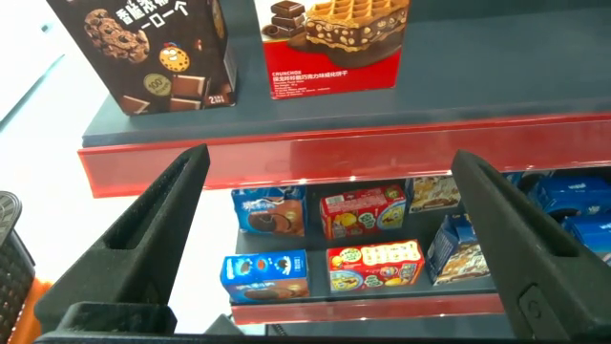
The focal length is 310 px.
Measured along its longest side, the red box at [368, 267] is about 15.5 centimeters.
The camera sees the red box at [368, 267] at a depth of 50.8 centimeters.
